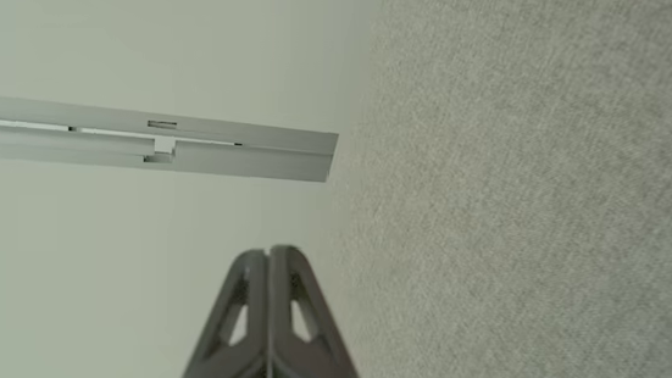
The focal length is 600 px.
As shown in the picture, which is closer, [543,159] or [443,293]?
[543,159]

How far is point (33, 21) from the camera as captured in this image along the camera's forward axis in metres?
0.634

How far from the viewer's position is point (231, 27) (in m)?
0.683

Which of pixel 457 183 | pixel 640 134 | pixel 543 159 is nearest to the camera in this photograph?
pixel 640 134

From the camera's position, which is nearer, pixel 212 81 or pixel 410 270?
pixel 410 270

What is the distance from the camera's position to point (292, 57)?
0.716 metres

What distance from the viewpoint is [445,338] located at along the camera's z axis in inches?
9.75

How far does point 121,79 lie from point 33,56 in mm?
101

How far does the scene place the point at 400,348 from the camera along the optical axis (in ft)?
0.933

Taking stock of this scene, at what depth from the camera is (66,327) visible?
0.843 m

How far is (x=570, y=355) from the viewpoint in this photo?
185 millimetres

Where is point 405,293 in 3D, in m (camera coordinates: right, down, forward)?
(0.032, 0.049, 0.286)

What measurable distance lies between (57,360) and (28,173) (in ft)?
1.065

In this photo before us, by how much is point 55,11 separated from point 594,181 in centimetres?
61.9

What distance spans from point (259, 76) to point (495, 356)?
55.8 cm

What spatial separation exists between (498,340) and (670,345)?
2.61 inches

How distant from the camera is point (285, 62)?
2.357ft

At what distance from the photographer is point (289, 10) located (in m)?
0.686

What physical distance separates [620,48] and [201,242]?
703 millimetres

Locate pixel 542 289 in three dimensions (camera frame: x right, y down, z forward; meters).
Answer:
(0.064, 0.032, 0.199)

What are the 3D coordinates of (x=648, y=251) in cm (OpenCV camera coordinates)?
(7.9, 1.6, 16.5)

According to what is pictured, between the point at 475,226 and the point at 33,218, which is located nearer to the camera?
the point at 475,226

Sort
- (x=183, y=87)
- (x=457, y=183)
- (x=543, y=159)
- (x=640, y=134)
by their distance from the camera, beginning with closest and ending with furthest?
(x=640, y=134), (x=543, y=159), (x=457, y=183), (x=183, y=87)
